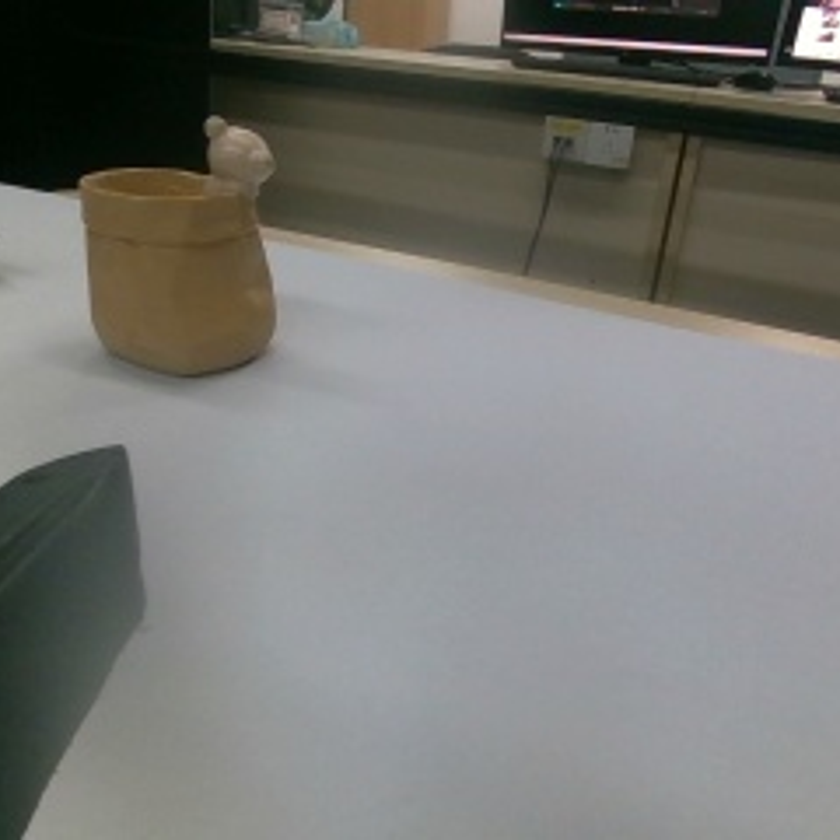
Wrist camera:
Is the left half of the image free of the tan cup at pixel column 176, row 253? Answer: no
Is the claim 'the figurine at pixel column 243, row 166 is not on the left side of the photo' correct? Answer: no
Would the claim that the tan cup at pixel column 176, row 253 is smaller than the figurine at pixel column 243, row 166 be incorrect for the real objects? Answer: yes
